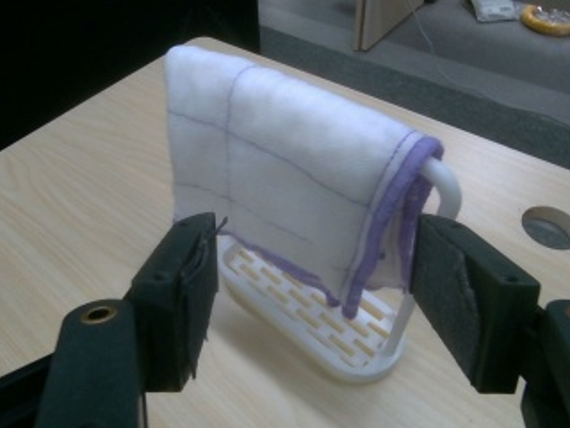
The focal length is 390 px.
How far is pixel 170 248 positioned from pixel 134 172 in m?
0.379

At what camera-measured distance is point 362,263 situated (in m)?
0.181

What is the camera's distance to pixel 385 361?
0.856 ft

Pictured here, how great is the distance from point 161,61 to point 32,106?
0.803 metres

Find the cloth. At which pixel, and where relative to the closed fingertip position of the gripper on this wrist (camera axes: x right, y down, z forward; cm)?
(285, 179), offset (-0.7, -2.3, 6.8)

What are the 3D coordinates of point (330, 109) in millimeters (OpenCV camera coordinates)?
(18, -42, 156)

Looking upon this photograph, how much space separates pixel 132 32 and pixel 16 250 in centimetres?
110.8

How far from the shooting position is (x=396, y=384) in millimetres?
275

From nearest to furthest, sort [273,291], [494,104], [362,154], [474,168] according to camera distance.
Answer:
1. [362,154]
2. [273,291]
3. [474,168]
4. [494,104]

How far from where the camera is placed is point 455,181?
0.142 metres

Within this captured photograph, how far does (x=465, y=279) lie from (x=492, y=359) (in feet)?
0.051

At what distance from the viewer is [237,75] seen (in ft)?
0.572

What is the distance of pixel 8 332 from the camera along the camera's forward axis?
318 mm

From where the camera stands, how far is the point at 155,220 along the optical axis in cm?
38.3

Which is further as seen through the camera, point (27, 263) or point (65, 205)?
point (65, 205)

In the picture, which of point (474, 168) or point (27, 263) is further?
point (474, 168)

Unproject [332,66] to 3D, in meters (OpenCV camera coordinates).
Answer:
(0.200, -0.622, 1.639)

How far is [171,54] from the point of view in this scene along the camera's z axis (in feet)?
0.631
